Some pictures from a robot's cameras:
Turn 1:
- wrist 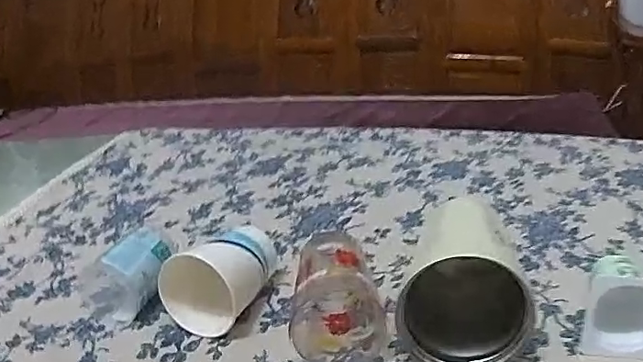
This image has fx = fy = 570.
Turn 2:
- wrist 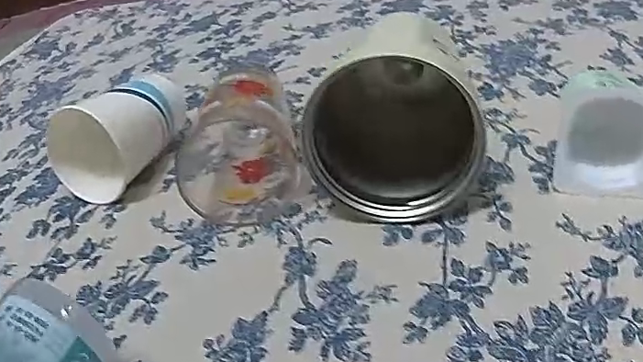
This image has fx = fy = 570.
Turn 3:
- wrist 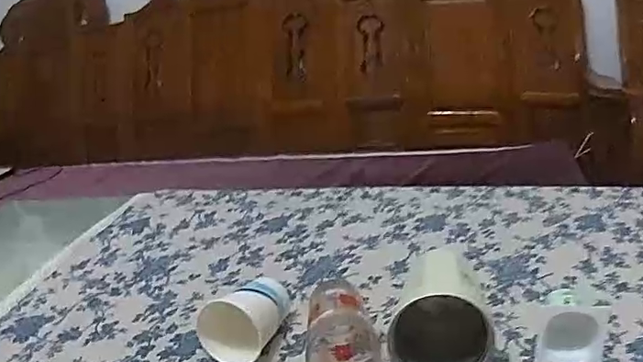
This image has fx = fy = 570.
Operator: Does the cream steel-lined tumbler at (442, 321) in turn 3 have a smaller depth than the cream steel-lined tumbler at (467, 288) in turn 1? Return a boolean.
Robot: false
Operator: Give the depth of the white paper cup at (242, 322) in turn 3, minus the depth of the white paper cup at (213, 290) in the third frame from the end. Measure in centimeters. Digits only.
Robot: 10.1
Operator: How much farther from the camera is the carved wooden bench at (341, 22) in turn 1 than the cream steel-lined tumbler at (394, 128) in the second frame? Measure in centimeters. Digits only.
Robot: 111.5
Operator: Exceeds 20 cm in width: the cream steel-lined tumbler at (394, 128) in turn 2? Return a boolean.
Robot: false
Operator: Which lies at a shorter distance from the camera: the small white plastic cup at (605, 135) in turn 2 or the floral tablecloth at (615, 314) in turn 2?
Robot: floral tablecloth
